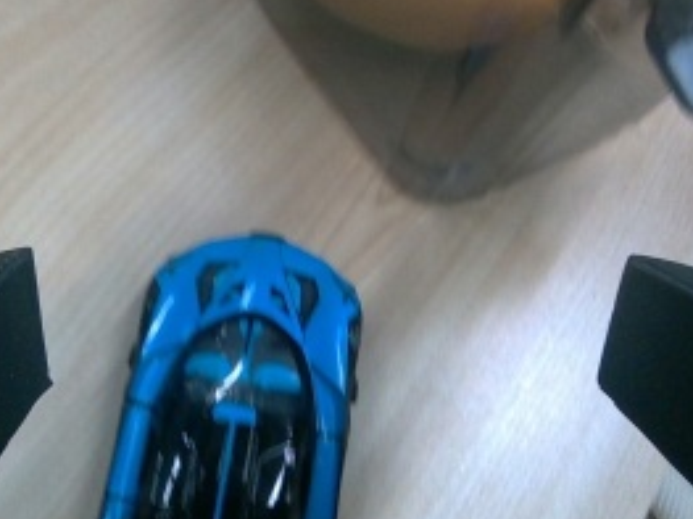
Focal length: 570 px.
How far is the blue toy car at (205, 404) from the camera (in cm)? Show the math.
Real size ≈ 6.4 cm
Opposite edges: (126, 392), (348, 426)
Size in pixels = √((348 - 126)² + (426 - 392)²) = 225 px
Depth = focal length · real size / size in pixels = 570 · 6.4 / 225 = 16.2 cm
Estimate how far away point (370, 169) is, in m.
0.222
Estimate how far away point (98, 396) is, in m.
0.185
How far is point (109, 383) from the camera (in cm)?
18.7
